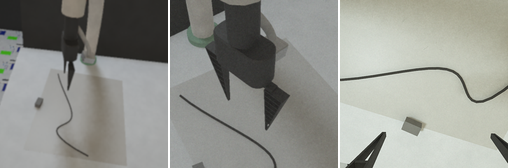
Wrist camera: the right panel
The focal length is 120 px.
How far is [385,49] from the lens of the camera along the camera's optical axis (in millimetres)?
252

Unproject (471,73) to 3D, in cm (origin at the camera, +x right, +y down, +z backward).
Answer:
(9.9, -2.1, -25.6)

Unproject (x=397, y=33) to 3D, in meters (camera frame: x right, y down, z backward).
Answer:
(-0.052, -0.098, -0.244)

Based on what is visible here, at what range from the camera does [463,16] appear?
0.23 metres

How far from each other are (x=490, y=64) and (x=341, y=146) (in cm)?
39.8

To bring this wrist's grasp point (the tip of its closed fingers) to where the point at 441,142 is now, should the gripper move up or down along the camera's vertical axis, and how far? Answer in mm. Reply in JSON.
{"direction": "down", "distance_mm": 99}

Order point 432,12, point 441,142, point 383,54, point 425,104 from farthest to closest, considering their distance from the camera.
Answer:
point 441,142 → point 425,104 → point 383,54 → point 432,12

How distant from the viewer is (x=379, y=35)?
246 millimetres

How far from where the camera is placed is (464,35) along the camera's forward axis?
0.785 feet

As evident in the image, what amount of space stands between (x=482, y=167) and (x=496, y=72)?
23.6cm

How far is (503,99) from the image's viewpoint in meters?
0.27

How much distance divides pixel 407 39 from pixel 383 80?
10.0cm

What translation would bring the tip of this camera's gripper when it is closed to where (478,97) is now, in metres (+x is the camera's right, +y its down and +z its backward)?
(0.105, -0.013, -0.166)

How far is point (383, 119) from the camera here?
289mm

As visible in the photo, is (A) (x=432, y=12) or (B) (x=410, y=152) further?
(B) (x=410, y=152)

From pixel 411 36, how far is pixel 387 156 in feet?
0.96

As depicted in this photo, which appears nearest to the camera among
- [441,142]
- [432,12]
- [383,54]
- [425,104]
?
[432,12]

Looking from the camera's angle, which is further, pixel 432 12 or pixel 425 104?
pixel 425 104

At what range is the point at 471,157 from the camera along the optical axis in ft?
0.99

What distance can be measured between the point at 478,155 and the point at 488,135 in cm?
5.8

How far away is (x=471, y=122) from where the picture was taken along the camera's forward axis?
0.922ft

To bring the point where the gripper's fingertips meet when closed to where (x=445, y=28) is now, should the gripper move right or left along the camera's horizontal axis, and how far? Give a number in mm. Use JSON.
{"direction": "right", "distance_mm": 29}

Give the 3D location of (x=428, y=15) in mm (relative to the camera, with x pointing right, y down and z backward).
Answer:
(9, -129, -234)

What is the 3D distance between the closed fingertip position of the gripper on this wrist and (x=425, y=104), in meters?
0.17

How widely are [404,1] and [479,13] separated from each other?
0.460 ft

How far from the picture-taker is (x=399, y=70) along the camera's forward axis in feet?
0.85

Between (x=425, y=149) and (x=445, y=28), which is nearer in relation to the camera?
(x=445, y=28)
